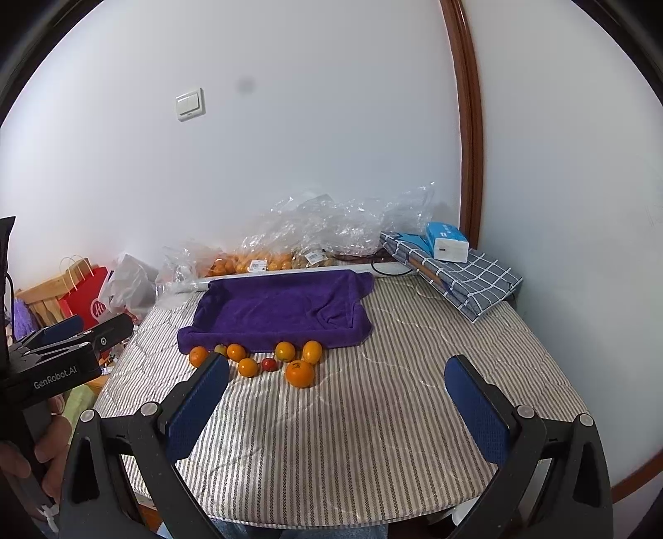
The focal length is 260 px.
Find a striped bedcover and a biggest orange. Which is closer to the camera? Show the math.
Striped bedcover: at (376, 444), depth: about 27.6 cm
Biggest orange: at (300, 373), depth: about 35.5 cm
Depths: 27.6 < 35.5
Closer to the camera: striped bedcover
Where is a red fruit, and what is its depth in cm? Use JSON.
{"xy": [268, 363], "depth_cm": 39.0}
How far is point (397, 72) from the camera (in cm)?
52.2
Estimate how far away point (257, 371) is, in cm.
39.7
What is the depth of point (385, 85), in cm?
54.5
